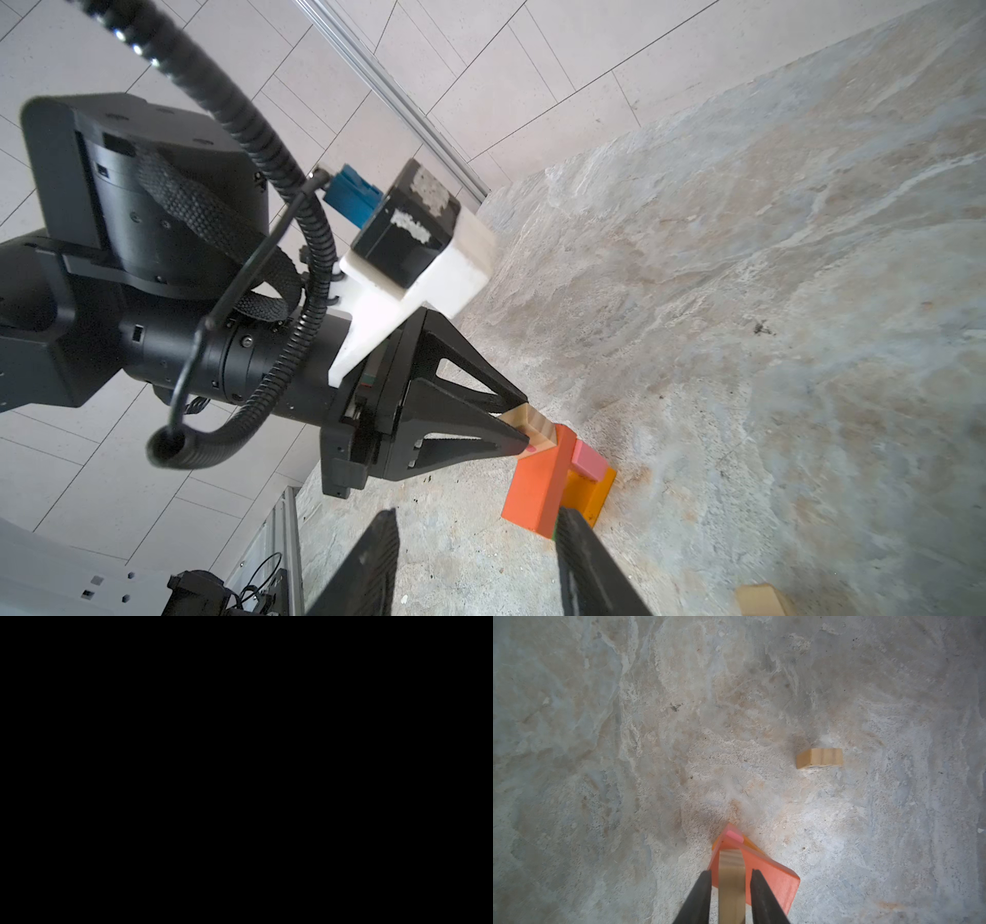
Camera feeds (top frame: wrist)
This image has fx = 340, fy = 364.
Q1. Distance between end-effector fingertips and the tan block near (531, 426)? A rough figure will do.
A1. 108 millimeters.

Q2. side-to-side offset of the orange block near (536, 490) from fingertips
A rough figure will do.
A2. Right 37 millimeters.

Q3. The orange block near (536, 490) is how far from the camera? A rough figure will do.
A3. 202 millimeters.

